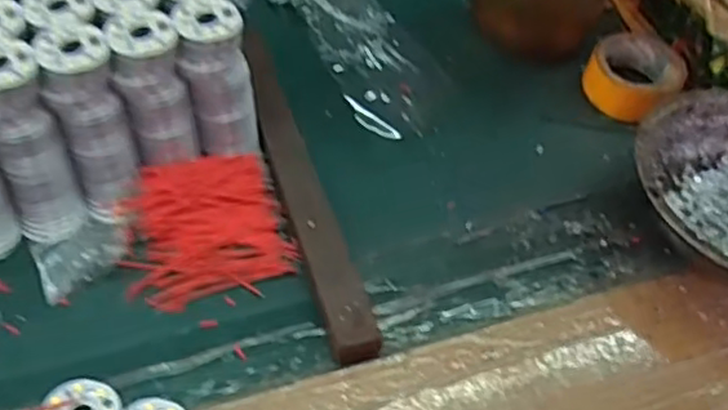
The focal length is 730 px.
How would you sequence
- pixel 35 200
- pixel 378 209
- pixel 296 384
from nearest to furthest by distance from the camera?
pixel 296 384 < pixel 35 200 < pixel 378 209

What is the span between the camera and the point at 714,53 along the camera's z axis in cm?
41.2

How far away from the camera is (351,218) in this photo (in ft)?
1.215

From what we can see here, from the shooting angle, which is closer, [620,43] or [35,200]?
[35,200]

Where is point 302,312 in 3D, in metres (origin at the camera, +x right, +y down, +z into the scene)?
(-0.028, 0.050, 0.336)

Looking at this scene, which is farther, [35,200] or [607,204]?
[607,204]

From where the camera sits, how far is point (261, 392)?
0.307 metres

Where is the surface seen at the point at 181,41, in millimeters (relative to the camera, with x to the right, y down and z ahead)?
(-84, -75, 336)

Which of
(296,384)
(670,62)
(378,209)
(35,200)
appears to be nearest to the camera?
(296,384)

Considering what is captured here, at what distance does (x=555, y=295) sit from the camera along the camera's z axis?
352mm

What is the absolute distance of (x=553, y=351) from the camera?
328mm

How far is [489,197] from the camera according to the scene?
38.5 centimetres

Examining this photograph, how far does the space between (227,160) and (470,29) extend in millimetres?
191

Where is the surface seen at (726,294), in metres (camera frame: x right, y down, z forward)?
(0.178, 0.044, 0.357)

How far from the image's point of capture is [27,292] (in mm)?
327

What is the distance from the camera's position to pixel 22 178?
331 mm

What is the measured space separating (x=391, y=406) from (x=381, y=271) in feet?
0.230

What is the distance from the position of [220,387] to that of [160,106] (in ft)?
0.437

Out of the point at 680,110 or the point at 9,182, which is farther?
the point at 680,110

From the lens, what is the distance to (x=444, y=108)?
42.3cm

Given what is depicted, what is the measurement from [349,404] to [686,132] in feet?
0.778

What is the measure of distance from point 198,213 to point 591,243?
19.9cm

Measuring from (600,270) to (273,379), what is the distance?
17.1 centimetres
